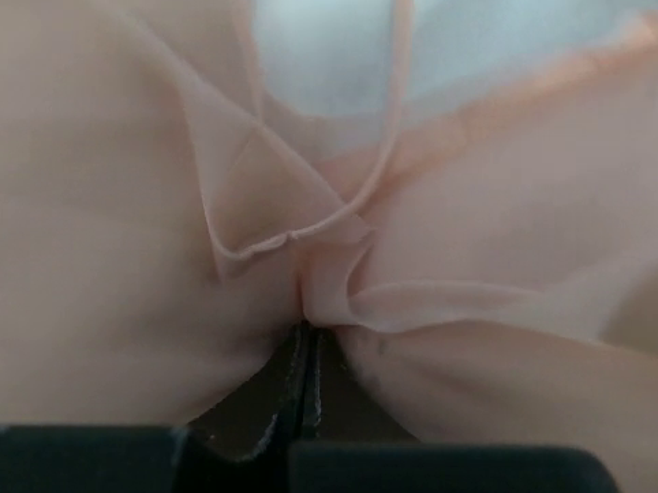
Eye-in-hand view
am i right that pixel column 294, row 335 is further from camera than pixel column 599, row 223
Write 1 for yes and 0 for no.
0
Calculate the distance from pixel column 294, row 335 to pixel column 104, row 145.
Roughly 0.07 m.
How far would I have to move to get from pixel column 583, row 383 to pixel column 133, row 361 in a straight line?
Roughly 0.15 m.
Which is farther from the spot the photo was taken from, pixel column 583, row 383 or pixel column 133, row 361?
Pixel column 583, row 383.
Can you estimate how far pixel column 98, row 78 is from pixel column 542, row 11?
Roughly 0.14 m.
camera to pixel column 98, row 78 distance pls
Roughly 0.13 m.
